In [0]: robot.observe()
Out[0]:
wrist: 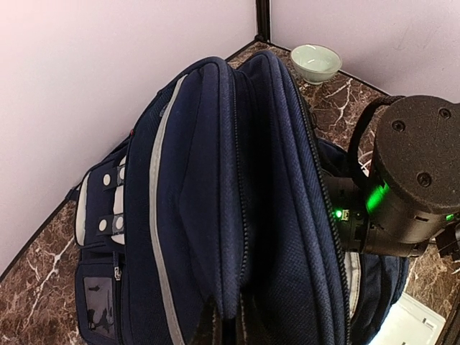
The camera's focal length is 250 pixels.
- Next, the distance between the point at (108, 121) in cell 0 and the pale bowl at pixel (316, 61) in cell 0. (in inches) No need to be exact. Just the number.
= 20
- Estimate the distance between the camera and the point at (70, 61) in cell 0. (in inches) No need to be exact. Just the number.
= 14
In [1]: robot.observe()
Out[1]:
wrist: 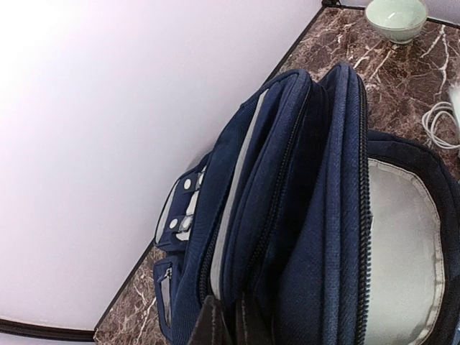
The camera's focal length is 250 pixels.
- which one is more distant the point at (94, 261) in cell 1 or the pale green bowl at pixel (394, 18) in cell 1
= point at (94, 261) in cell 1
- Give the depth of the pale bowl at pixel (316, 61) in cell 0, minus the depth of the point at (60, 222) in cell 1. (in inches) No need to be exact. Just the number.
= 4
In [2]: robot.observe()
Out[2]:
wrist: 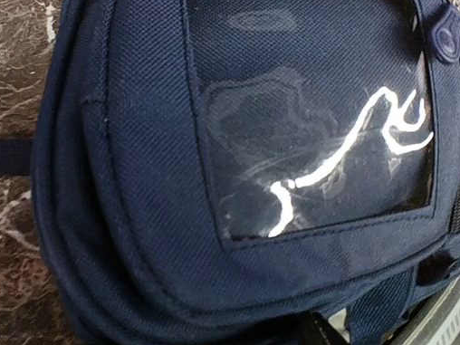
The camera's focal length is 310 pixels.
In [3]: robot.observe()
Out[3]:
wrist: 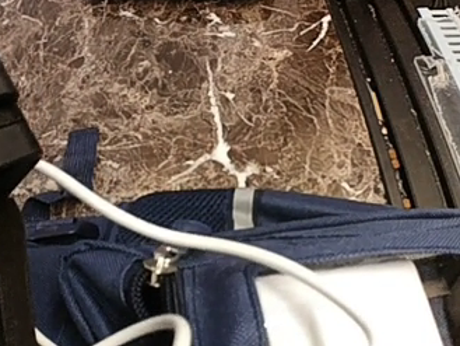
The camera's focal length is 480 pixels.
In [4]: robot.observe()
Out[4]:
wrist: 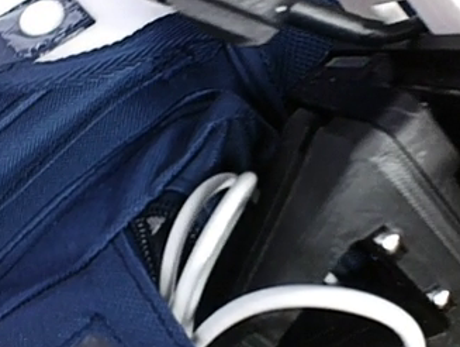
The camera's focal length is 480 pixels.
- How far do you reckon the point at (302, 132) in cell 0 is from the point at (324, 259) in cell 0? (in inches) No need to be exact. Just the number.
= 2
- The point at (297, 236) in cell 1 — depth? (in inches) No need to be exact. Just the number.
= 3
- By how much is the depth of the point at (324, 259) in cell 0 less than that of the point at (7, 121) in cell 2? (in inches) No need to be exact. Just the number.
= 4
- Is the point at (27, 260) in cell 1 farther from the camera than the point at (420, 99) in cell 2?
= Yes.
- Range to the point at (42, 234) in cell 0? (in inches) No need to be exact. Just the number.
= 17
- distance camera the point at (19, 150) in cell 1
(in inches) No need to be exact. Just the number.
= 12
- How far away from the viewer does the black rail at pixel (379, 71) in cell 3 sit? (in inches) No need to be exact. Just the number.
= 15
